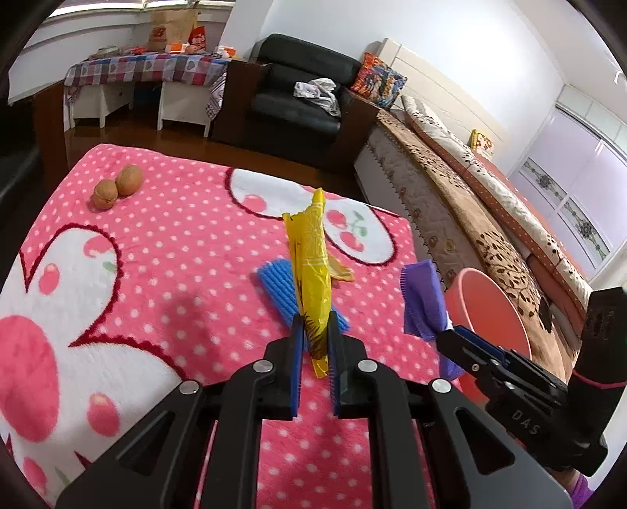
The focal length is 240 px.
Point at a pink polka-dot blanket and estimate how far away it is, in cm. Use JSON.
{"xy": [127, 301], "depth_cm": 15.2}
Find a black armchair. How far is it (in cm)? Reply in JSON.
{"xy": [262, 117], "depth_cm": 117.3}
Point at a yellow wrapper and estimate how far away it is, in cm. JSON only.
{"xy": [305, 232], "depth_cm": 12.4}
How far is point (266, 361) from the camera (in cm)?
8.1
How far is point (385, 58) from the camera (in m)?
1.33
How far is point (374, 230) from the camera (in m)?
0.34
